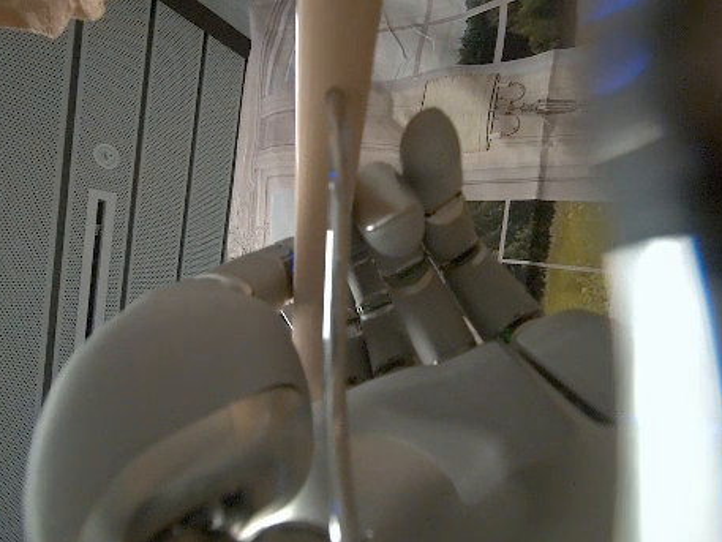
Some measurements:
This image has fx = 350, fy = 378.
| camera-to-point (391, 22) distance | 0.6 metres |
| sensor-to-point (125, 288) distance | 1.3 metres |
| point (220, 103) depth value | 1.5 metres |
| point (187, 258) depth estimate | 1.4 metres |
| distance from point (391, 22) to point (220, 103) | 1.1 metres |
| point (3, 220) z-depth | 1.0 metres |
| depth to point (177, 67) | 1.3 metres |
